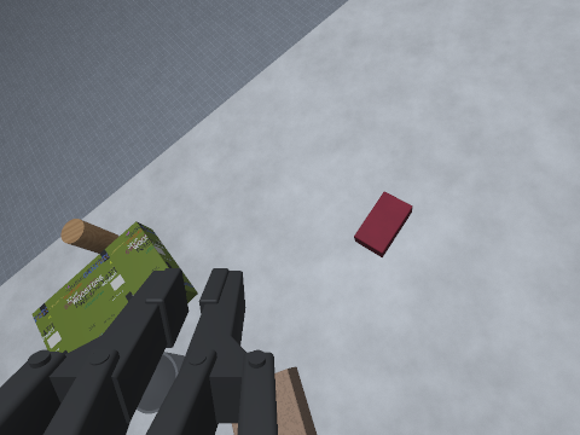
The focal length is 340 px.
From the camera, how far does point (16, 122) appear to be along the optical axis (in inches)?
85.82

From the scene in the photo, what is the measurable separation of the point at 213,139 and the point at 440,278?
1.456ft

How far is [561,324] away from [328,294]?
0.283m

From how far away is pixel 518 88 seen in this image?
0.505 metres

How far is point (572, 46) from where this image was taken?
0.506 metres

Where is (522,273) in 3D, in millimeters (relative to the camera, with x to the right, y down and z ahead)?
(297, 72, 419)

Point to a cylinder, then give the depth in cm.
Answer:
[87,236], 53.3 cm

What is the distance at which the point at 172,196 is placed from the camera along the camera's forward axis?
60.4 cm

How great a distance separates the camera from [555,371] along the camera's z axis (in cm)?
37.6

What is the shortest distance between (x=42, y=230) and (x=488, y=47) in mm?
2068

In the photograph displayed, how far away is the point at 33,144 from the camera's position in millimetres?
2068

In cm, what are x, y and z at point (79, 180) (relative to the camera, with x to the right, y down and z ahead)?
(-112.0, -19.6, 187.1)

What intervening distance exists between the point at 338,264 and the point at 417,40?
16.43 inches

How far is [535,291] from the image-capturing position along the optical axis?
40.8cm

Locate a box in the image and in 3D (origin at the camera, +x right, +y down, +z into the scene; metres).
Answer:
(290, 405), at (0.002, 0.218, 0.395)

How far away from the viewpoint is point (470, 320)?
41.7 cm
